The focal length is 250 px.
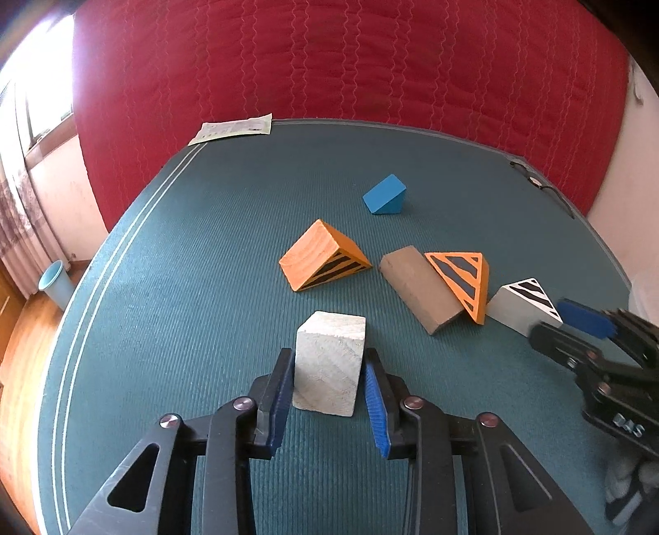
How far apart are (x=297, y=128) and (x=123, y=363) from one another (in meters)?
0.419

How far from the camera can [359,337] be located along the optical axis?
0.107 meters

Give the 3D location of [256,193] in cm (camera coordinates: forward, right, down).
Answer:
(23.1, -7.3, -9.5)

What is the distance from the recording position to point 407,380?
0.414 ft

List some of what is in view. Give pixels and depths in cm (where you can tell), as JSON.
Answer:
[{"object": "paper sheet", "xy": [233, 128], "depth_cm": 36.0}, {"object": "red quilted wall", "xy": [330, 62]}, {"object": "green table", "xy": [206, 255], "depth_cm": 17.5}, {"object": "blue wedge", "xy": [385, 200], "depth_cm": 20.9}, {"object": "grey wedge", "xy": [418, 288], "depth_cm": 14.9}, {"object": "white wooden wedge block", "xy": [330, 364], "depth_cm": 10.9}]

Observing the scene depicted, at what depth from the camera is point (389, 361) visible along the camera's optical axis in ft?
0.436

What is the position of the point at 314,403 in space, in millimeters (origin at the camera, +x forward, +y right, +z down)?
(112, -8, 54)

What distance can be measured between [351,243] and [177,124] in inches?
21.01

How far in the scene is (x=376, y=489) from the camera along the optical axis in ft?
0.296

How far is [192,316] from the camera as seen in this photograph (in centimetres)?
14.2

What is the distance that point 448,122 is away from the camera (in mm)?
433

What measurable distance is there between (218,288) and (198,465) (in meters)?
0.110

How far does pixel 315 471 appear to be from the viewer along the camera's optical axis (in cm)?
9.5

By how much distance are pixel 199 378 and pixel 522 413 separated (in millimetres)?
191

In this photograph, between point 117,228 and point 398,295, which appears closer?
point 398,295

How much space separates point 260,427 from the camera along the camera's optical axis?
0.223 feet

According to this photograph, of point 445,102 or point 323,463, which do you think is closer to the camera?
point 323,463

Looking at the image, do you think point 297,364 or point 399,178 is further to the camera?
point 399,178
